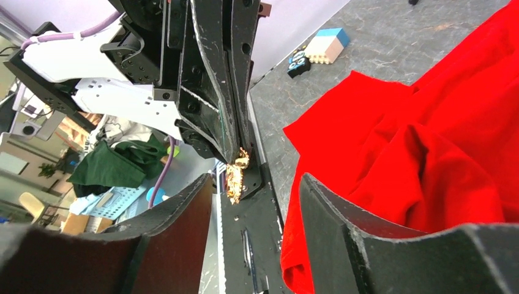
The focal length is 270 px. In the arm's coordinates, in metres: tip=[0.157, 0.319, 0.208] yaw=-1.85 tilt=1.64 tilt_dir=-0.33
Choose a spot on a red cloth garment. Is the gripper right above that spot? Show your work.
Red cloth garment: pixel (417, 155)
Where the gripper would land: (380, 268)
Offset right in the picture ≈ 0.076 m
Offset up in the picture ≈ 0.027 m
Picture right, in the arm's axes = (cos(yaw), sin(yaw)) = (cos(-1.85), sin(-1.85)) = (-0.276, -0.961)
Picture up, in the arm's axes = (-sin(yaw), cos(yaw)) = (0.961, -0.276)
Move = offset right × picture right + offset up × picture up = 0.076 × (-0.276, -0.961) + 0.027 × (0.961, -0.276) = (0.005, -0.080) m
Target = tip + move = (0.157, 0.319) + (0.005, -0.080) = (0.162, 0.239) m
Distance to move = √(0.005² + (-0.080)²) = 0.080 m
Lined up (within 0.02 m)? 0.080 ≥ 0.02, so no
